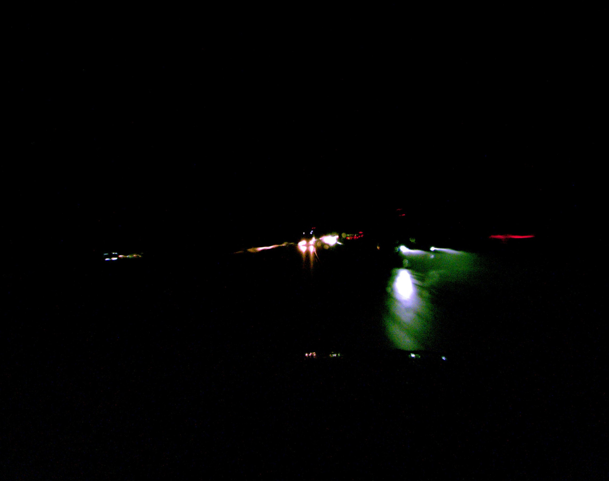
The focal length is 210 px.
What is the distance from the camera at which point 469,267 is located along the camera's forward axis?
37.2ft

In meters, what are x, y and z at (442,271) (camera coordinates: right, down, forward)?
(6.59, 1.39, 10.29)

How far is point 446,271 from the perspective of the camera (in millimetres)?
10228

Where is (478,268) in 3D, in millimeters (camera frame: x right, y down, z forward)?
(8981, 1323, 11106)

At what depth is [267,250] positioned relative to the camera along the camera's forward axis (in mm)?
34877

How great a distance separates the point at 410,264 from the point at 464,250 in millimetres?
3600

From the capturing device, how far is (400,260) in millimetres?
14808

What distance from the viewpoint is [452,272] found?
1006cm

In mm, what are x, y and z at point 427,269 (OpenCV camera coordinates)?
(6225, 1366, 10886)

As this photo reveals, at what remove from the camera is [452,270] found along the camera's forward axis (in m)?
10.8

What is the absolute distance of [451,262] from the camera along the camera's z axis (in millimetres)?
14294

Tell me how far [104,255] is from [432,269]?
1284 inches

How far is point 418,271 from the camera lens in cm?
1076

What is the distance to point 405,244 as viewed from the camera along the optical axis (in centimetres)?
1550

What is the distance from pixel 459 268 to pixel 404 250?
12.1 ft
